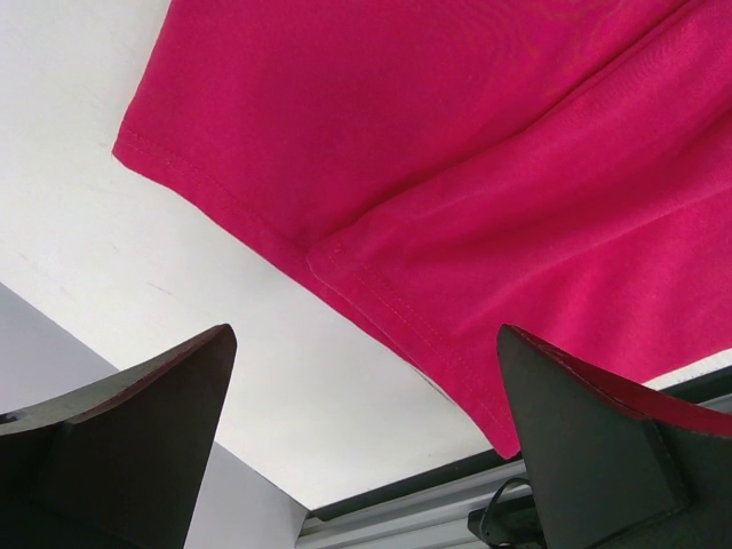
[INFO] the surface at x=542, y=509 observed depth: 11.1 cm
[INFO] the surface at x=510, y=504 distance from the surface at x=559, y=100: 26.9 cm
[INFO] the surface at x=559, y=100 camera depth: 16.0 cm
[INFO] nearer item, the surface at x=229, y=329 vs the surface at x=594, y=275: the surface at x=229, y=329
